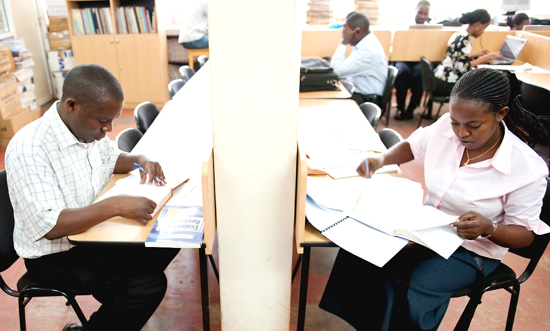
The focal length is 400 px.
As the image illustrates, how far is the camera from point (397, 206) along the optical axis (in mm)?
1514

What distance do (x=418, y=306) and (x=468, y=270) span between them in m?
0.24

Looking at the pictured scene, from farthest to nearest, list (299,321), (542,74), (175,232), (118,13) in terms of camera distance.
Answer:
(118,13)
(542,74)
(299,321)
(175,232)

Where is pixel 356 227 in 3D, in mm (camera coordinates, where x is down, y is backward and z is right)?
(220, -1418, 289)

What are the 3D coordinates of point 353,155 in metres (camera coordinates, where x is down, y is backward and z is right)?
(-0.05, -2.04, 0.40)

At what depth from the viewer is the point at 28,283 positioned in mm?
1532

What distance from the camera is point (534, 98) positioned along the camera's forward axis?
342 centimetres

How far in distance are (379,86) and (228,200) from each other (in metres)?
2.92

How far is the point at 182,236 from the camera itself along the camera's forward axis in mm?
1368

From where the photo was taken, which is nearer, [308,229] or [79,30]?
[308,229]

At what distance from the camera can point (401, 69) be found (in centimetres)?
521

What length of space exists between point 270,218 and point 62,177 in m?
0.80

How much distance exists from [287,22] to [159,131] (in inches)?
54.8

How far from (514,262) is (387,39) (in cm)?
335

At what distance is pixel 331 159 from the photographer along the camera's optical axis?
1.99 metres

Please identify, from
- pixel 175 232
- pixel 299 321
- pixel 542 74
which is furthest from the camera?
pixel 542 74

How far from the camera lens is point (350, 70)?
388cm

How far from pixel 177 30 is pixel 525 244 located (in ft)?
17.1

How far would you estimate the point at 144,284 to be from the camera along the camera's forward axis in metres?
1.62

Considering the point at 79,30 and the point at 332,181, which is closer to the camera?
the point at 332,181

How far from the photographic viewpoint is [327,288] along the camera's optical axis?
1742 millimetres

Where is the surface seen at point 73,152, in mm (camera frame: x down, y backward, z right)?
(-51, -1550, -778)

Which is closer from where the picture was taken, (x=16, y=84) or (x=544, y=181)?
(x=544, y=181)
